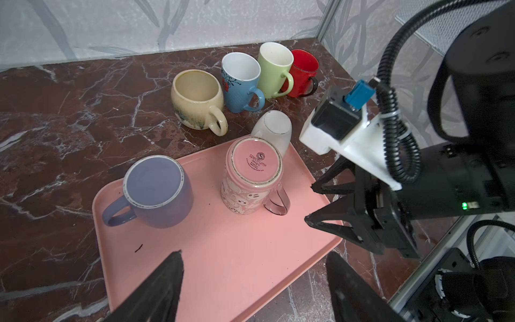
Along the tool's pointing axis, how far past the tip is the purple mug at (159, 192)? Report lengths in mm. 137
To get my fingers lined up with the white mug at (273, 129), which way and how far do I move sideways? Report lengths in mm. right by 32
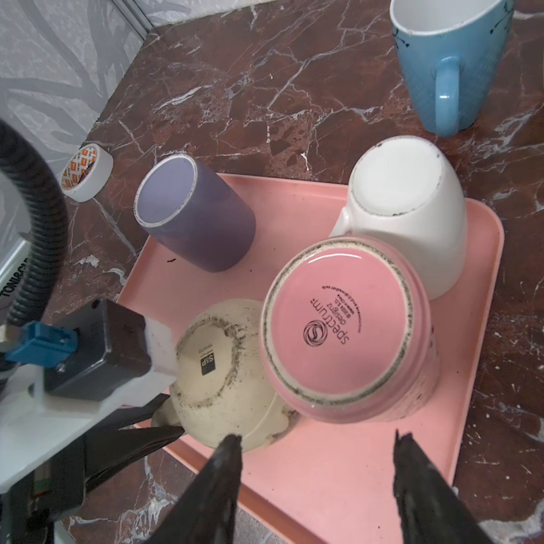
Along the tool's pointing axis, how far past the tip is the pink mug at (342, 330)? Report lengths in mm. 55
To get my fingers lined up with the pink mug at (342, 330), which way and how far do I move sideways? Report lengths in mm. right by 15
